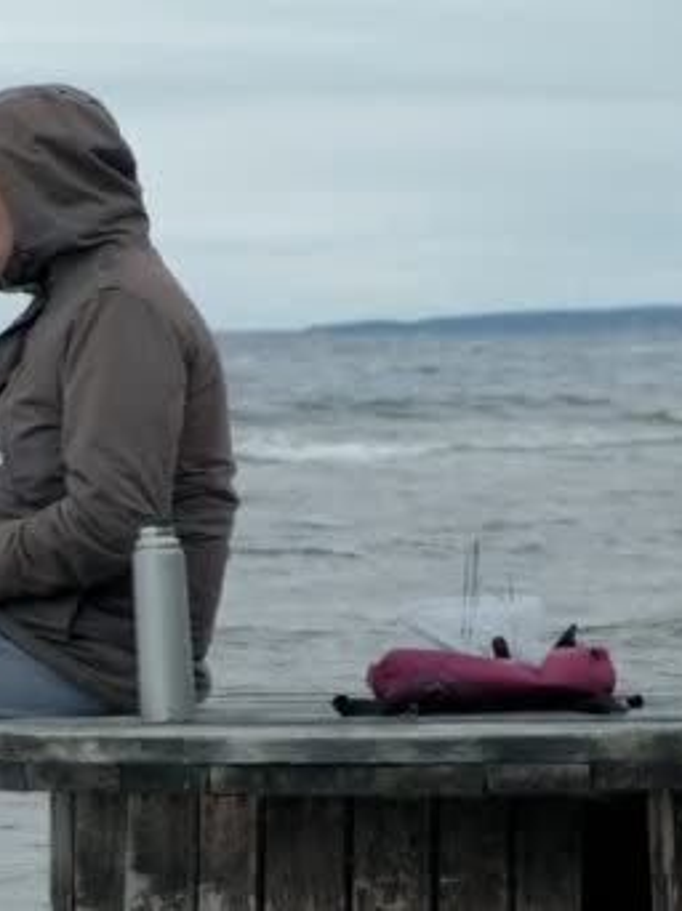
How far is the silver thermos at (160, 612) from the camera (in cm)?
793.0
